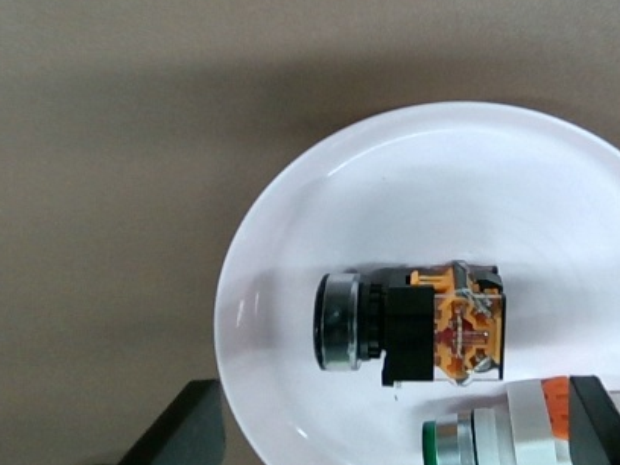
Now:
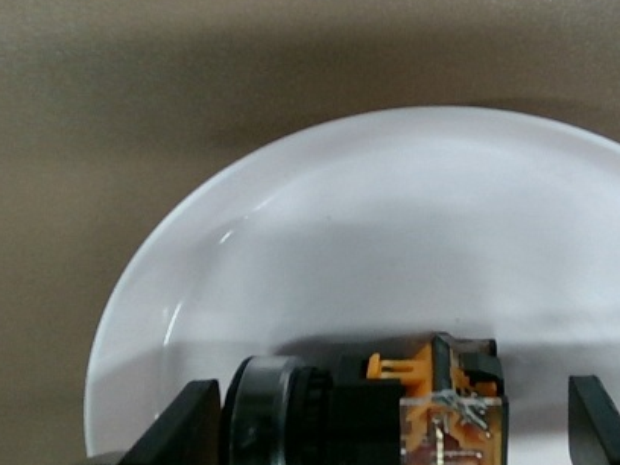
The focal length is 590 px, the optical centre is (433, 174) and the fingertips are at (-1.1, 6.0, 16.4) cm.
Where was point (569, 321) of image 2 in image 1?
[549, 254]
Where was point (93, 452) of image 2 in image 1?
[219, 344]
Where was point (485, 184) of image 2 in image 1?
[492, 156]
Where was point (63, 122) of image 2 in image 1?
[178, 121]
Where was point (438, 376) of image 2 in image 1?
[458, 282]
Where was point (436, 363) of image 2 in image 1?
[457, 276]
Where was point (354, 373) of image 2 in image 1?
[402, 281]
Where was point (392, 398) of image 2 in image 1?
[428, 295]
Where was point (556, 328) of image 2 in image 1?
[540, 258]
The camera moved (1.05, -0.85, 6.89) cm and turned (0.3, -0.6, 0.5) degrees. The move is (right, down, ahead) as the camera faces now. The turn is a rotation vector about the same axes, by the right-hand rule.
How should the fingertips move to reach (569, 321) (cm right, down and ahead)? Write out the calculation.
In image 1: (549, 254)
Lens distortion: small
Without the rotation = (549, 254) rotated by (-0.3, 0.6, -0.5) degrees = (556, 256)
Parallax in y = 256 − 321 = -65 px
Pixels from centre = 256 − 174 = 82 px
Depth = (focal length × move down − pixels from centre × move ahead) / parallax = (590 × (-0.85) − 82 × 6.89) / (-65) = (-501.5 − 564.98) / (-65) = -1066.48 / (-65) = 16.4 cm
Right of the camera = (x − centre x) × depth / focal length = (569 − 433) × 16.4 / 590 = 3.8 cm
Down from the camera = (y − centre y) × depth / focal length = (321 − 174) × 16.4 / 590 = 4.1 cm
Offset = (right, down, depth) − fingertips = (3.8, 4.1, 16.4) − (-1.1, 6.0, 16.4) = (4.9, -1.9, 0.0) cm
Between the fingers? maybe
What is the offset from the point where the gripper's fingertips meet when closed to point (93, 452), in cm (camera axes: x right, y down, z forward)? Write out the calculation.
In image 1: (219, 344)
Lens distortion: small
Without the rotation = (219, 344) rotated by (-0.3, 0.6, -0.5) degrees = (227, 349)
Parallax in x = 227 − 93 = 134 px
Pixels from centre = 227 − 433 = -206 px
Depth = (focal length × move right − pixels from centre × move ahead) / parallax = (590 × 1.05 − (-206) × 6.89) / 134 = (619.5 − (-1419.34)) / 134 = 2038.84 / 134 = 15.2 cm
Right of the camera ≈ -8.9 cm
Down from the camera ≈ 7.3 cm
Offset = (right, down, depth) − fingertips = (-8.9, 7.3, 15.2) − (-1.1, 6.0, 16.4) = (-7.8, 1.3, -1.2) cm
Between the fingers? no
